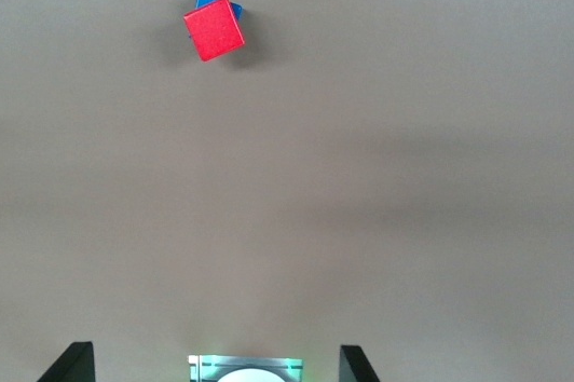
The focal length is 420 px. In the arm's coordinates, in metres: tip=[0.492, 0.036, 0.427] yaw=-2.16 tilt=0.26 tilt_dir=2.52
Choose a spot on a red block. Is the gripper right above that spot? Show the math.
Red block: pixel (214, 28)
Where the gripper would land: (240, 131)
Offset right in the picture ~ -0.023 m
Offset up in the picture ~ 0.126 m
Picture right, in the arm's axes = (cos(yaw), sin(yaw)) = (cos(-2.16), sin(-2.16)) = (-0.556, -0.831)
Picture up, in the arm's axes = (-sin(yaw), cos(yaw)) = (0.831, -0.556)
Move = offset right * picture right + offset up * picture up = -0.023 * (-0.556, -0.831) + 0.126 * (0.831, -0.556) = (0.117, -0.051) m
Goal = tip + move = (0.492, 0.036) + (0.117, -0.051) = (0.609, -0.015) m
Length of the move = sqrt(0.117**2 + (-0.051)**2) = 0.128 m
Lined up (within 0.02 m)? 0.128 >= 0.02, so no
